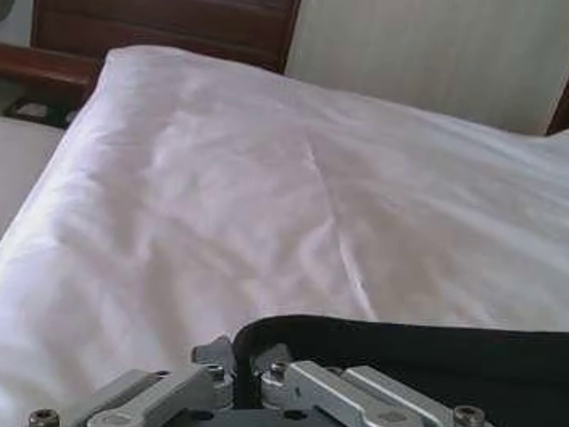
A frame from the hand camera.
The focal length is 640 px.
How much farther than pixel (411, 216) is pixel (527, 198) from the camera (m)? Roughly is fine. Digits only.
0.17
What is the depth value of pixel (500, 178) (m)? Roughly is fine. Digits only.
1.06
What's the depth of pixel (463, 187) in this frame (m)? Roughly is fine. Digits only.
0.95
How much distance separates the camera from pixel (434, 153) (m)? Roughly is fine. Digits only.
1.09
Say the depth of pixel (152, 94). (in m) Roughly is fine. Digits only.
1.07
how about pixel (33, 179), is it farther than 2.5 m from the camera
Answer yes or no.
No.
